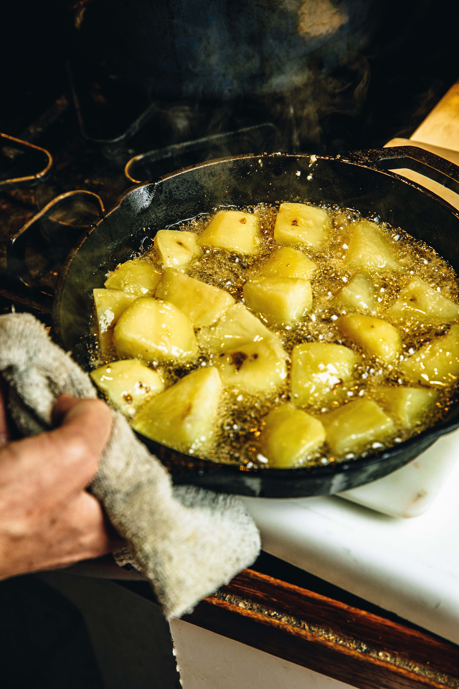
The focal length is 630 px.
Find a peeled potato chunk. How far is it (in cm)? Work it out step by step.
Position in the image: (183, 412)
Edges: (151, 438), (221, 381)
Size in pixels = sqrt((221 - 151)^2 + (438 - 381)^2) = 90 px
True size: about 5.0 cm
Distance from the camera = focal length * true size / size in pixels = 630 * 5.0 / 90 = 35.0 cm
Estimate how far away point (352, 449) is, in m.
0.335
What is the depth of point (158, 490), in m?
0.304
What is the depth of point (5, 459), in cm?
27.7
